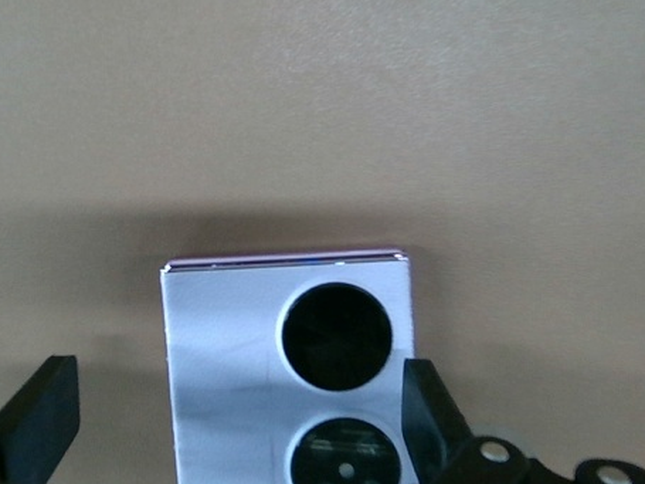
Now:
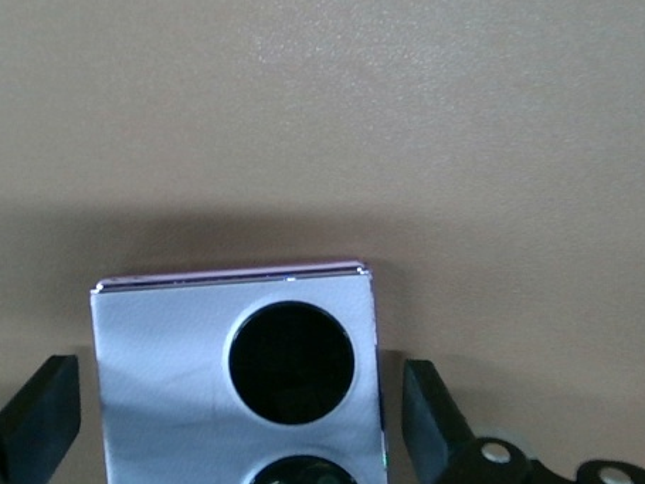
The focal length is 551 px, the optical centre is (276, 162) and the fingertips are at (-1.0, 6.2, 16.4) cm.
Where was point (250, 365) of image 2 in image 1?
[299, 338]
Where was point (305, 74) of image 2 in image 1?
[331, 80]
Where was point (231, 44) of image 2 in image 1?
[263, 58]
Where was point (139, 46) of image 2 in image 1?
[181, 64]
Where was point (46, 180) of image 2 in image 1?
[105, 186]
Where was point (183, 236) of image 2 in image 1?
[231, 229]
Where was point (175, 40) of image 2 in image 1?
[212, 57]
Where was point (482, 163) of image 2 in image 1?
[496, 151]
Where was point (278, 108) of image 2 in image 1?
[308, 112]
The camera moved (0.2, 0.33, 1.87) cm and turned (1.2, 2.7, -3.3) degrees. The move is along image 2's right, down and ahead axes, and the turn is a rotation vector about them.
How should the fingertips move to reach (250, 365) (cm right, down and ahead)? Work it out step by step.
Same point in image 1: (299, 338)
Lens distortion: small, but there's too little parallax to triangulate reliably
Estimated depth: about 13.9 cm
Right of the camera = (x - centre x) * depth / focal length = (250 - 276) * 13.9 / 551 = -0.7 cm
Down from the camera = (y - centre y) * depth / focal length = (365 - 162) * 13.9 / 551 = 5.1 cm
Offset = (right, down, depth) - fingertips = (-0.7, 5.1, 13.9) - (-1.0, 6.2, 16.4) = (0.3, -1.1, -2.5) cm
Between the fingers? maybe
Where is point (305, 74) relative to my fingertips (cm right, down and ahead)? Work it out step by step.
Same point in image 1: (331, 80)
Lens distortion: small
Without the rotation = (331, 80) rotated by (-1.2, -2.7, 3.3) degrees = (309, 95)
Shift in y = 95 - 74 = 21 px
Pixels from centre = 95 - 162 = -67 px
Depth = (focal length * move down - pixels from centre * move ahead) / shift = (551 * 0.33 - (-67) * 1.87) / 21 = (181.83 - (-125.29)) / 21 = 307.12 / 21 = 14.6 cm
Right of the camera = (x - centre x) * depth / focal length = (305 - 276) * 14.6 / 551 = 0.8 cm
Down from the camera = (y - centre y) * depth / focal length = (74 - 162) * 14.6 / 551 = -2.3 cm
Offset = (right, down, depth) - fingertips = (0.8, -2.3, 14.6) - (-1.0, 6.2, 16.4) = (1.8, -8.5, -1.8) cm
Between the fingers? no
